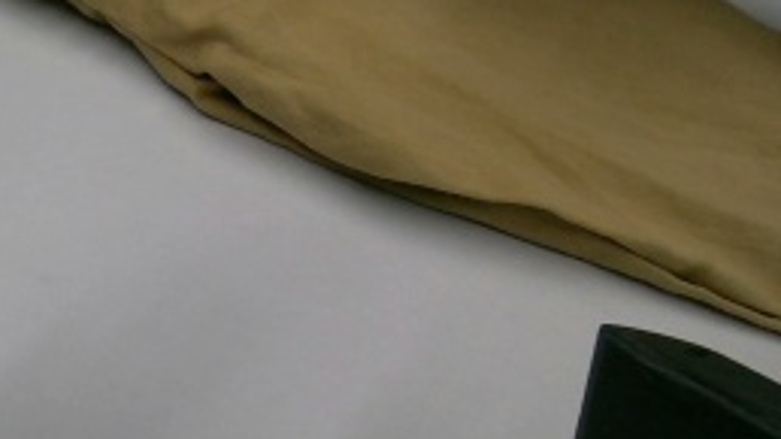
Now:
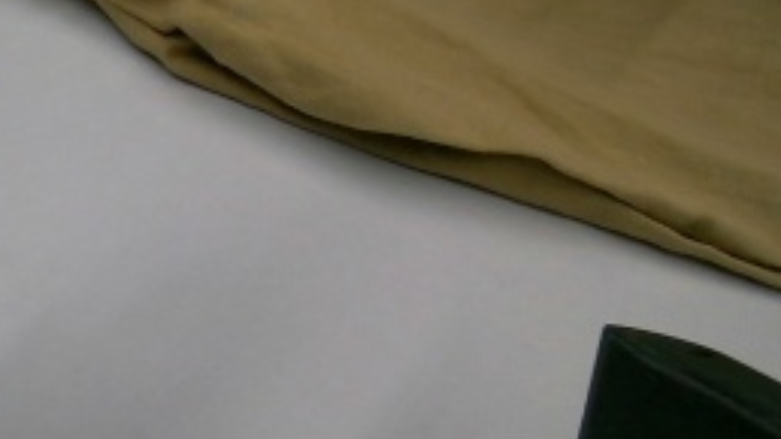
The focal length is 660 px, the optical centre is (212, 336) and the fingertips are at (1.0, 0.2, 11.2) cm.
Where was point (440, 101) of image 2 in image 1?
[454, 149]
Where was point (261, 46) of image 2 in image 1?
[287, 97]
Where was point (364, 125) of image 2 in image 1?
[383, 174]
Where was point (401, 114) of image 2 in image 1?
[417, 165]
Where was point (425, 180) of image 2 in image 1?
[439, 218]
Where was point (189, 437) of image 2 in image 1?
out of view
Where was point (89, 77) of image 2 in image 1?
[123, 112]
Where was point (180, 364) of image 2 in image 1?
[195, 381]
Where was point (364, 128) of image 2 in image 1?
[383, 176]
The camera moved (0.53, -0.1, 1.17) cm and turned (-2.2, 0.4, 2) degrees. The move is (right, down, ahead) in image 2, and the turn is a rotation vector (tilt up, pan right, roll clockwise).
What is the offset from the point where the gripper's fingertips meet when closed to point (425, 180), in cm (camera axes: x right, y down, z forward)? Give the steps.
In image 1: (439, 218)
Lens distortion: small
Corrected for the turn = (439, 218) rotated by (2.2, -0.4, -2) degrees = (431, 184)
Parallax in x = 431 - 425 = 6 px, too small to triangulate
Estimated depth ≈ 19.1 cm
Right of the camera = (x - centre x) * depth / focal length = (425 - 212) * 19.1 / 660 = 6.2 cm
Down from the camera = (y - centre y) * depth / focal length = (180 - 336) * 19.1 / 660 = -4.5 cm
From the fingertips = (right, down, depth) - fingertips = (6.2, -4.5, 19.1) - (1.0, 0.2, 11.2) = (5.2, -4.7, 7.9) cm
Between the fingers? no
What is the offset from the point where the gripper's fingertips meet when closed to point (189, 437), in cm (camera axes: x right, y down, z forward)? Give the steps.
In image 1: out of view, so can't triangulate
Estimated depth ≈ 14.5 cm
Right of the camera = (x - centre x) * depth / focal length = (189 - 212) * 14.5 / 660 = -0.5 cm
Down from the camera = (y - centre y) * depth / focal length = (437 - 336) * 14.5 / 660 = 2.2 cm
From the fingertips = (right, down, depth) - fingertips = (-0.5, 2.2, 14.5) - (1.0, 0.2, 11.2) = (-1.5, 2.0, 3.3) cm
Between the fingers? no
